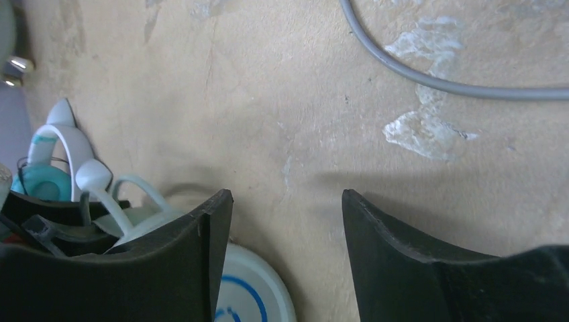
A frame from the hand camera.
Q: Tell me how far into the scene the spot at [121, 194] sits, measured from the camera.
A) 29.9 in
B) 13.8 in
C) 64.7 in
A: B
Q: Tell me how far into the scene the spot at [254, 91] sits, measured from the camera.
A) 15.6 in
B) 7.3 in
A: B
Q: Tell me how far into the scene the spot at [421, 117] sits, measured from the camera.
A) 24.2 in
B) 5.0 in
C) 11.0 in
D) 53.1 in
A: B
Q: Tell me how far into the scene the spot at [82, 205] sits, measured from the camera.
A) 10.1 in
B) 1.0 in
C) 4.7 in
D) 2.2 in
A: A
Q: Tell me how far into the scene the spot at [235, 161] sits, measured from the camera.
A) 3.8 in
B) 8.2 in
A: B
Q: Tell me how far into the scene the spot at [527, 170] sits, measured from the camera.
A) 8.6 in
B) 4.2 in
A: B
